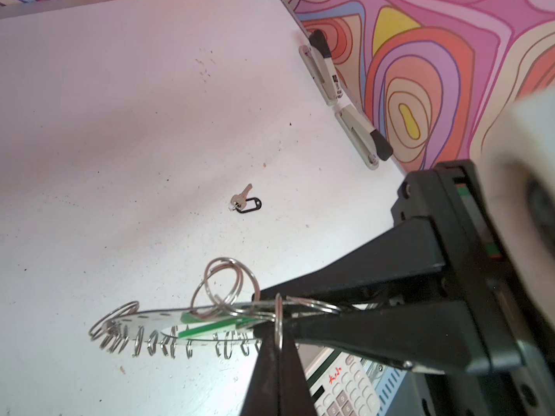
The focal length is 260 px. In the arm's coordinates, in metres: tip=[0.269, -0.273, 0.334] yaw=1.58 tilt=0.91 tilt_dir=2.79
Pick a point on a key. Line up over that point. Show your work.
Key: pixel (238, 199)
Where the gripper would land: (180, 321)
Error right in the image ≈ 0.076 m
Error up in the image ≈ 0.181 m
Image right, in the arm's axes = (cos(yaw), sin(yaw)) = (cos(1.58), sin(1.58)) = (-0.009, 1.000)
Image up, in the arm's axes = (-sin(yaw), cos(yaw)) = (-1.000, -0.009)
Move = error right * image right + error up * image up = 0.076 * (-0.009, 1.000) + 0.181 * (-1.000, -0.009) = (-0.182, 0.074) m
New position = tip + move = (0.269, -0.273) + (-0.182, 0.074) = (0.087, -0.199) m
Length of the move = sqrt((-0.182)^2 + 0.074^2) = 0.196 m
Lined up to begin with (within 0.02 m)? 0.196 >= 0.02, so no
